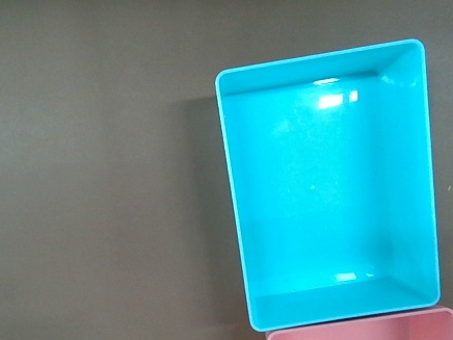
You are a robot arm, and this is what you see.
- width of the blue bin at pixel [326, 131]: 0.25 m
